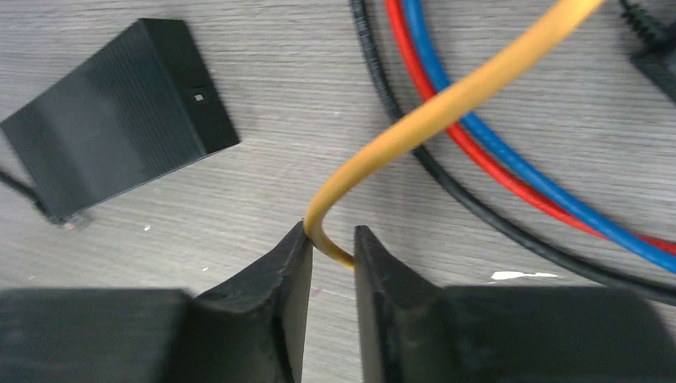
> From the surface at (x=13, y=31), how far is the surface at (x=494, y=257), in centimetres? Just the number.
31
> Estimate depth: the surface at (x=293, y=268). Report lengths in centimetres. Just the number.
10
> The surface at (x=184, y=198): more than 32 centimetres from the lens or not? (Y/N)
N
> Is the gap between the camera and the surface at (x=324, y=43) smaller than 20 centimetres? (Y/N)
Y
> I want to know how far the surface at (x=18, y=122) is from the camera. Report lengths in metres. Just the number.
0.20
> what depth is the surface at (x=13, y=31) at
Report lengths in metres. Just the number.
0.22
